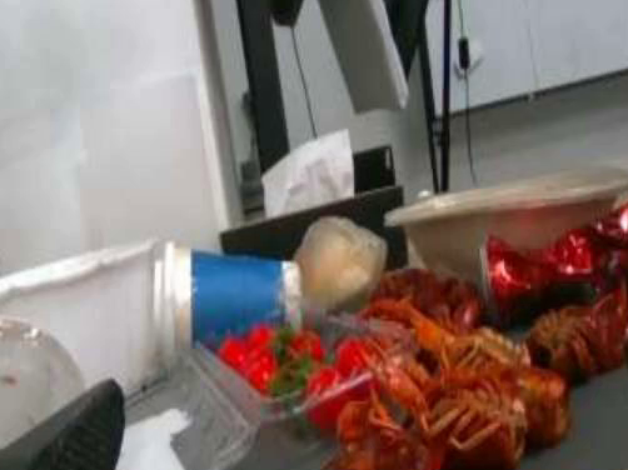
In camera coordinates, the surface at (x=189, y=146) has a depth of 79.8 centimeters.
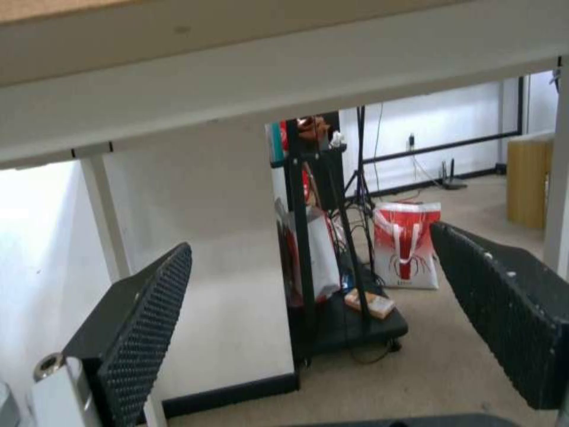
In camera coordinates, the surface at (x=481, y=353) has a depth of 98.0 centimeters.
